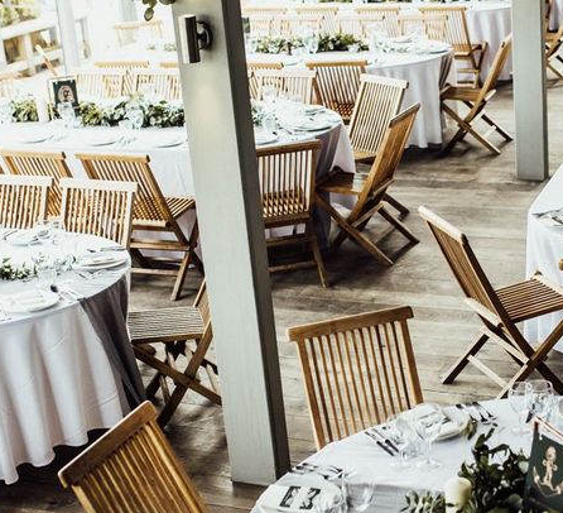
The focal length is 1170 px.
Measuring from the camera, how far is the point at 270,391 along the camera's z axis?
16.9 feet

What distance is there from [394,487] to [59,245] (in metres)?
3.11

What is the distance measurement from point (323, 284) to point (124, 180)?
4.83 ft

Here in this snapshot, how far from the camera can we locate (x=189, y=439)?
5824 mm

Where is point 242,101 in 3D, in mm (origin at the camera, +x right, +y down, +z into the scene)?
(-160, -645, 4914)

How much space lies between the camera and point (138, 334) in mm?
5845

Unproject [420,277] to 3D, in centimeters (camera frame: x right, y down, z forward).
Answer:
(91, 14, 761)

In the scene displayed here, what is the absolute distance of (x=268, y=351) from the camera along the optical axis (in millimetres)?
5150

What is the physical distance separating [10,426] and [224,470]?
1.01m

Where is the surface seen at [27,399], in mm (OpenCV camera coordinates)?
(-1171, 660, 5380)

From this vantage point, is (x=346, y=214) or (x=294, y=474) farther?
(x=346, y=214)

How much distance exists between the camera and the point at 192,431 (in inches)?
232

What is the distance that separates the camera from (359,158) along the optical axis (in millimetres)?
8757

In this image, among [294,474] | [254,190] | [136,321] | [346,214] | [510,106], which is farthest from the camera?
[510,106]

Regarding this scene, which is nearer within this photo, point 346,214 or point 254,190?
point 254,190

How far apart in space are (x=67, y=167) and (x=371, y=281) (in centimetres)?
225

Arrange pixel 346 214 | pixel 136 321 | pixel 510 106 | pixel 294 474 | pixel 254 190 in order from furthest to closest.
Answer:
1. pixel 510 106
2. pixel 346 214
3. pixel 136 321
4. pixel 254 190
5. pixel 294 474

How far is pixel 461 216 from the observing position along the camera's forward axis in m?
8.68

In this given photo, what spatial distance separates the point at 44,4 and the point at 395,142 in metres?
6.65

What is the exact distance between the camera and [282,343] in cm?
691

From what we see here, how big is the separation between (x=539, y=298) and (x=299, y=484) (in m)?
2.53

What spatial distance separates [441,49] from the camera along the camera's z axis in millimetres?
10528

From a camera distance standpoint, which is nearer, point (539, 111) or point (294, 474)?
point (294, 474)
